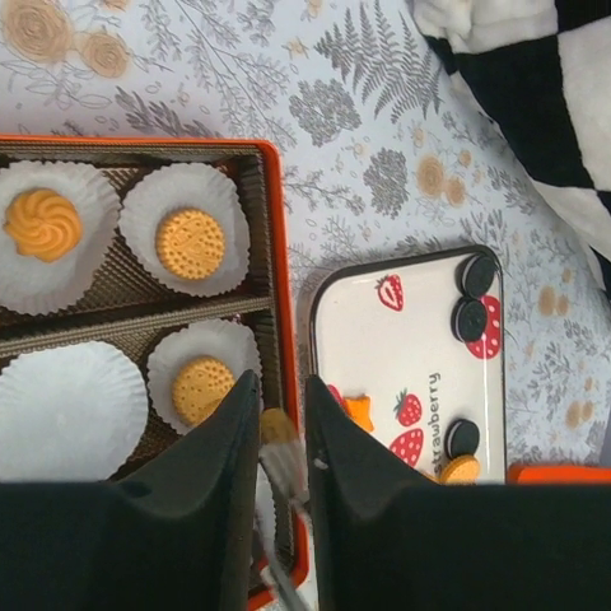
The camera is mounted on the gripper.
[request] If the round golden cookie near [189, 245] stays put, which way does the white strawberry tray near [391, 357] go to reach it, right or left?
[reply] left
[request] If the white strawberry tray near [391, 357] stays put, which way does the orange box near [129, 311] go to reach it, right or left?
[reply] right
[request] Would the fingertips overshoot the level of the orange box near [129, 311] were the gripper moved 200mm forward along its axis?
[reply] yes
[request] Which way, closer to the camera or farther from it, must the orange box near [129, 311] be carried to arrive at the white strawberry tray near [391, 357]?
[reply] farther
[request] Toward the round golden cookie in the image: is the white strawberry tray near [391, 357] moved up or down?
[reply] up
[request] Would a 100mm forward shift leave the gripper's fingertips beyond the round golden cookie?
[reply] no
